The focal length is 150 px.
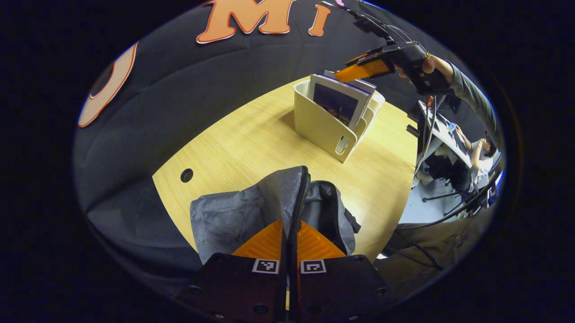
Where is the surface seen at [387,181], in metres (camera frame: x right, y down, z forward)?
(0.353, 0.069, 0.411)

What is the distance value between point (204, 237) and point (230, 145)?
0.36 metres

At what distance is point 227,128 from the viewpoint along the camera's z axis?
54.4cm

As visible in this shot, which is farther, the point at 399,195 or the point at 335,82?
the point at 399,195

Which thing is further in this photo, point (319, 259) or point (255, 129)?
point (255, 129)

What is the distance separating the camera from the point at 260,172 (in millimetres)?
437

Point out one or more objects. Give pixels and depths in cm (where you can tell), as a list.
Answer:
- wooden table (251, 143): 50.0 cm
- seated person (480, 157)
- grey schoolbag (242, 215): 33.8 cm
- cream bookshelf (321, 128): 40.7 cm

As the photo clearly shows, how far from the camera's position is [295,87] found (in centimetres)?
37.9

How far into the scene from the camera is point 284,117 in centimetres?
57.4

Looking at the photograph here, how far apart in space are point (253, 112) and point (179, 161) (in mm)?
402

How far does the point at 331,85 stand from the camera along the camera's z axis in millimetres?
307

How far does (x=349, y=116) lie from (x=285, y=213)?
1.123 feet

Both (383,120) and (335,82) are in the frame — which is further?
(383,120)

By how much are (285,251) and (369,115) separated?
51.6cm

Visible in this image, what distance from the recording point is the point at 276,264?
63 mm

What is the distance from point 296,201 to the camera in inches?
5.15

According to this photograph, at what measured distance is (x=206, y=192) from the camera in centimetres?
39.7

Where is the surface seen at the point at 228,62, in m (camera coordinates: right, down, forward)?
(-0.200, -0.404, 0.345)
